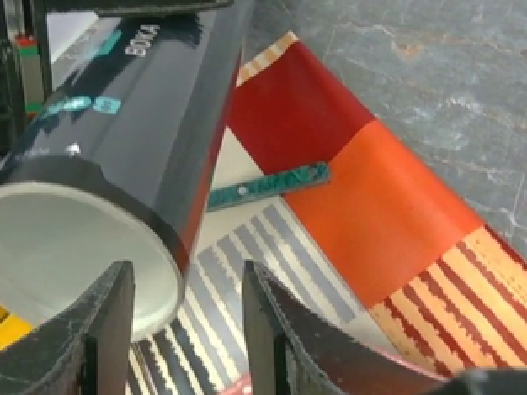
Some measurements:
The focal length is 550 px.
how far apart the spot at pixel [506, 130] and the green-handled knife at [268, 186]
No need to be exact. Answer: 14 cm
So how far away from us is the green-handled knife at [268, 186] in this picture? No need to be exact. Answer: 36 cm
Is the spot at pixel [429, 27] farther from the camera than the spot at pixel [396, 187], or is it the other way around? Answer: the spot at pixel [429, 27]
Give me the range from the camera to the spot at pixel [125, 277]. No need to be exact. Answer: 13 cm
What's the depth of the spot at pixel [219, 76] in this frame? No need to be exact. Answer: 21 cm
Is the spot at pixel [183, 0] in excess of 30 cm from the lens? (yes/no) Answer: no
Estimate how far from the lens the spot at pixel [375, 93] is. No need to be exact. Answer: 38 cm
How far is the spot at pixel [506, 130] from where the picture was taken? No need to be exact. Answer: 34 cm
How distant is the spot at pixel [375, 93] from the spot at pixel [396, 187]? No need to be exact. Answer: 8 cm
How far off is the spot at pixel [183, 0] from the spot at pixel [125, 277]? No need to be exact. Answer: 13 cm
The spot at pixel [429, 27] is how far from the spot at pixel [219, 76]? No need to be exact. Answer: 23 cm
